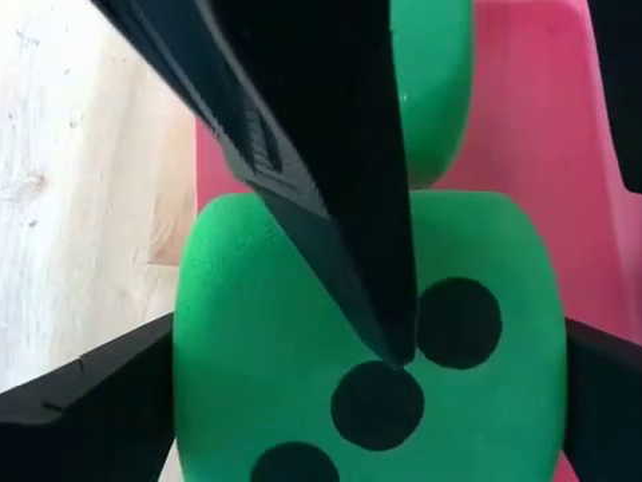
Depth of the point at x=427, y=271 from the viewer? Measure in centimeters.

approx. 7.8 centimeters

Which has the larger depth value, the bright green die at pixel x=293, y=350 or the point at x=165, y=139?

the point at x=165, y=139

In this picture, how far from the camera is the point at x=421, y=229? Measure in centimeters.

approx. 7.9 centimeters

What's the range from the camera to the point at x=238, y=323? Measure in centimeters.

approx. 7.7 centimeters

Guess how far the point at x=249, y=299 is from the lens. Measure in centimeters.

approx. 7.7 centimeters

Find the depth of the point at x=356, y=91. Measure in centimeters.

approx. 4.3 centimeters

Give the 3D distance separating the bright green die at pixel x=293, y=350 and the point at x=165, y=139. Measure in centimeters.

approx. 15.4 centimeters

